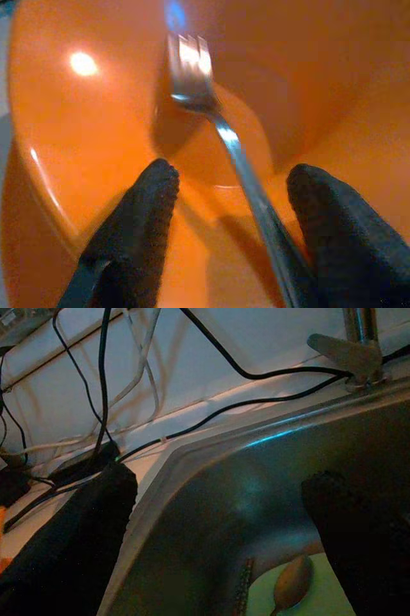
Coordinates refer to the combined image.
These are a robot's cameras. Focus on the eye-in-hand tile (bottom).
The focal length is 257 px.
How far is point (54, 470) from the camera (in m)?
0.496
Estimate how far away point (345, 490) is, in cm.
7.7
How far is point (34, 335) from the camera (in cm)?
39.7
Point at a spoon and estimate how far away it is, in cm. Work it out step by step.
Pixel: (288, 584)
Opposite edges: (277, 577), (307, 592)
Apparent size = √((307 - 277)² + (592 - 577)²) = 34 px
True size ≈ 3.7 cm
Distance from the camera = focal length · true size / apparent size = 257 · 3.7 / 34 = 28.0 cm
